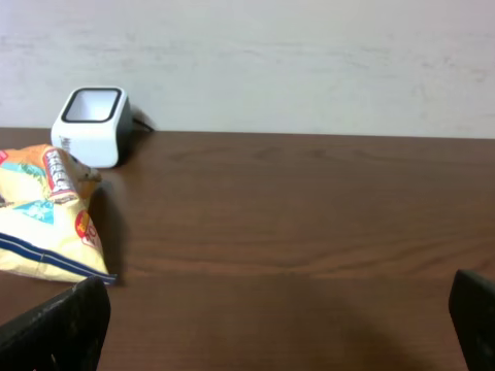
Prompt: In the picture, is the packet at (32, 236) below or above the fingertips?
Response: above

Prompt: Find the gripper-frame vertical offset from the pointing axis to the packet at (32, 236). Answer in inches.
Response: 3.5 inches down

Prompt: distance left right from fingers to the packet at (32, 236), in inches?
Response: 8.3 inches to the left

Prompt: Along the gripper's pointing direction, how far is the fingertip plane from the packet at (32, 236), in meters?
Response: roughly 0.170 meters

